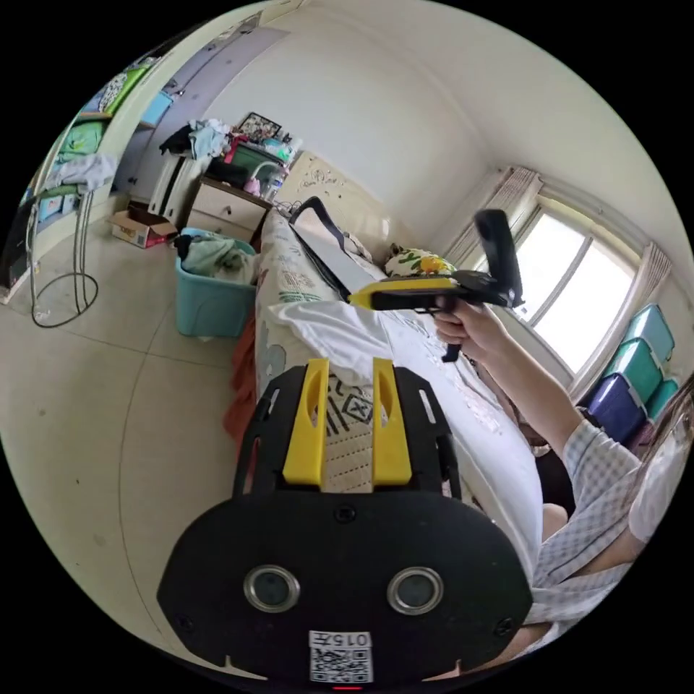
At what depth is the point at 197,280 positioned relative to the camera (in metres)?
0.492

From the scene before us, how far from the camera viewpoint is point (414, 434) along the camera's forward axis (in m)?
0.074

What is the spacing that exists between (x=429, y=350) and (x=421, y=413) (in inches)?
18.08

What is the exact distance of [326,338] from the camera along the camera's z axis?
0.279m

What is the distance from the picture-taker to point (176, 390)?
0.476 metres

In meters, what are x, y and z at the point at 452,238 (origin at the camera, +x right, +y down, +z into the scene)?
(1.228, -1.401, 2.044)

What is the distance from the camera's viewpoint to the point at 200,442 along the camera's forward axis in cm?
43.2

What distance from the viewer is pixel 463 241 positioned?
6.282 feet

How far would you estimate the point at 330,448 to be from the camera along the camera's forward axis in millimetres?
171

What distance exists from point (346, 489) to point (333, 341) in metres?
0.188

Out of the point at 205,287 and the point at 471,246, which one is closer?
the point at 205,287

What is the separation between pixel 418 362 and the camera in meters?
0.382

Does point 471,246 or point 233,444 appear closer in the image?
point 233,444

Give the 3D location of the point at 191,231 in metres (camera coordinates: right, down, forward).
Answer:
(-0.759, -0.581, 0.677)

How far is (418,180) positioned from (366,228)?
916mm

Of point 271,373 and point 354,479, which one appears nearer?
point 354,479

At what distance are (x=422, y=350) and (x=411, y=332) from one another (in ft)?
0.281

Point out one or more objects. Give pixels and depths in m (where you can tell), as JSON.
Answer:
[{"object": "window", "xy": [570, 288]}, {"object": "bed", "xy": [289, 275], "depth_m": 0.428}]
